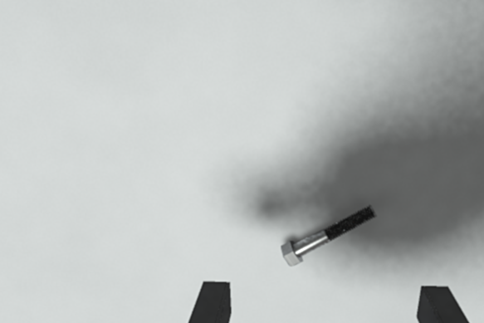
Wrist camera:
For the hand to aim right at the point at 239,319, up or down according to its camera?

down

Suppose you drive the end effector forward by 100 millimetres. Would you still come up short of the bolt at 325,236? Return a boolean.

false

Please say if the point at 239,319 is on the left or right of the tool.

left

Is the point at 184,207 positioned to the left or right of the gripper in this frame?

left

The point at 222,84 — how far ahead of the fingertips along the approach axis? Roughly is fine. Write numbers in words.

fifty-one millimetres

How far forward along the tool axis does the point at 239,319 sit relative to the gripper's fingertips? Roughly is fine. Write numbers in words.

fifty millimetres

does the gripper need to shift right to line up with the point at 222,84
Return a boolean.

false

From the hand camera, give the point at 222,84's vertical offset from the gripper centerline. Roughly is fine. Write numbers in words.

fifty-seven millimetres up

